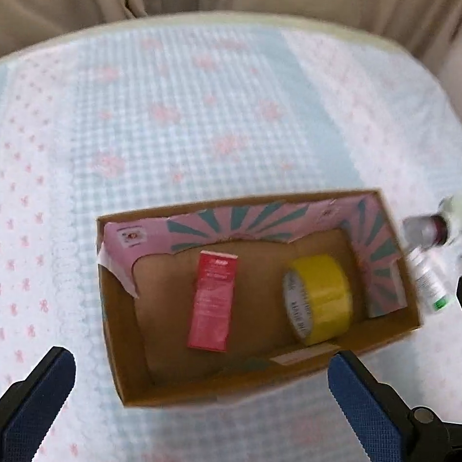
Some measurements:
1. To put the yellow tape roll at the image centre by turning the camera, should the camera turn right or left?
right
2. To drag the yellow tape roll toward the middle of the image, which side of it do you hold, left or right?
left
